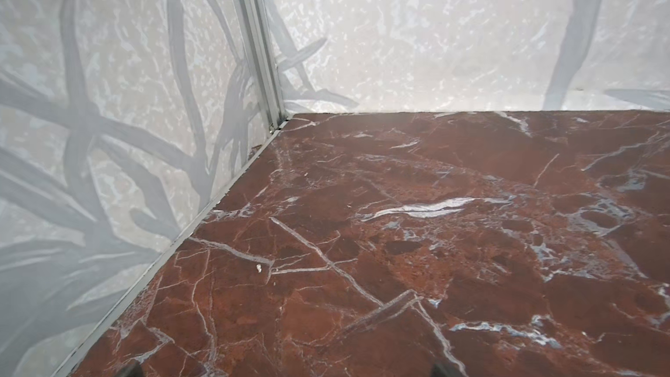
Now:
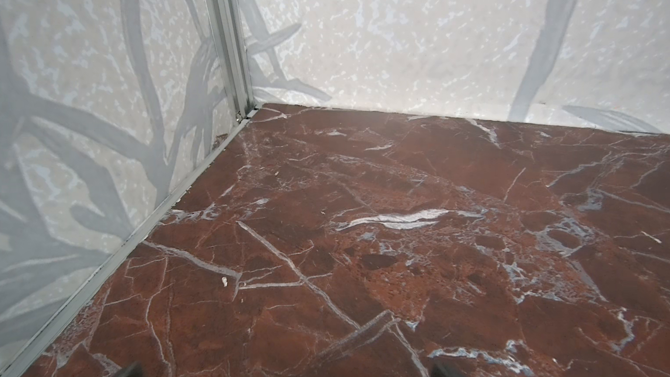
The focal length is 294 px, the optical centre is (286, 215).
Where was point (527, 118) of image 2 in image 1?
[563, 106]
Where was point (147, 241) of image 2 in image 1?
[192, 237]
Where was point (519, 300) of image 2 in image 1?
[547, 278]
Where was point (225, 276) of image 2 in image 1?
[260, 264]
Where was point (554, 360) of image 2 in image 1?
[584, 333]
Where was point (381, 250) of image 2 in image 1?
[405, 237]
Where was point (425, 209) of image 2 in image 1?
[450, 198]
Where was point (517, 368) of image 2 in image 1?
[543, 340]
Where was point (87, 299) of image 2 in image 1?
[143, 285]
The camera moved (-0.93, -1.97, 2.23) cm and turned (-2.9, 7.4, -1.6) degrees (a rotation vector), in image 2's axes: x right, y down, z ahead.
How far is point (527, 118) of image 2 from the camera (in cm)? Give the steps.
Match in image 1: (563, 106)
Lens distortion: small, but non-square pixels can throw off triangulation
Depth ≈ 37.2 cm
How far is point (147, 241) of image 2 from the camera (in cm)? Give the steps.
Match in image 1: (192, 237)
Lens distortion: small
With the camera's turn undone = (192, 237) rotated by (2.9, -7.4, 1.6) degrees = (148, 220)
Shift in y = 220 - 241 = -21 px
Pixels from centre = 220 - 215 = 5 px
Depth = (focal length * move down - pixels from centre * move ahead) / shift = (294 * (-1.97) - 5 * 2.23) / (-21) = (-579.18 - 11.15) / (-21) = -590.33 / (-21) = 28.1 cm
